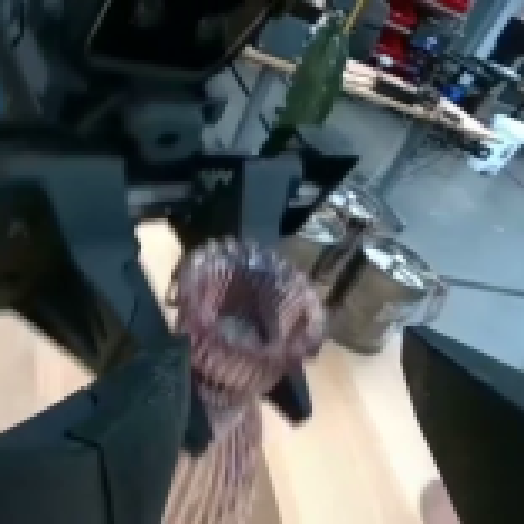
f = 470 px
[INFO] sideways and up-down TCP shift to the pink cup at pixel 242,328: 1.3 centimetres left, 0.0 centimetres up.
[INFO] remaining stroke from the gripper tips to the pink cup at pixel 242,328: 0.9 centimetres.
